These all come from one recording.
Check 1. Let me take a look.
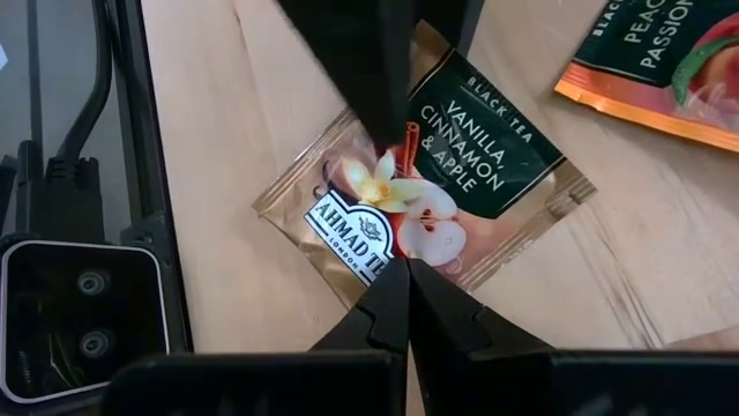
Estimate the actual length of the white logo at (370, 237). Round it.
2 cm
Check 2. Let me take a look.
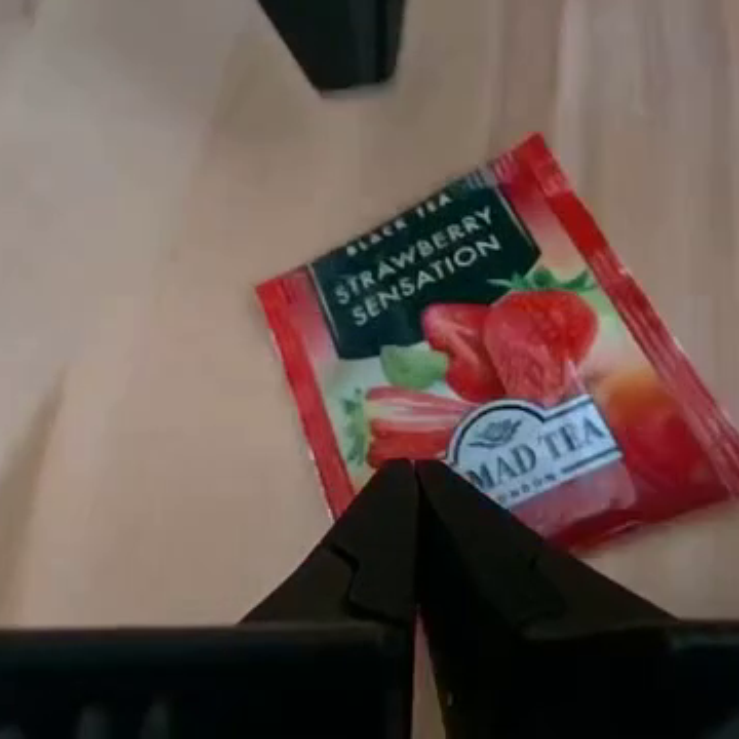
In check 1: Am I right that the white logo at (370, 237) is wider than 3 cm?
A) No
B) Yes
A) No
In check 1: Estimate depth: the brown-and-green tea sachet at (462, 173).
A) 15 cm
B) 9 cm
B) 9 cm
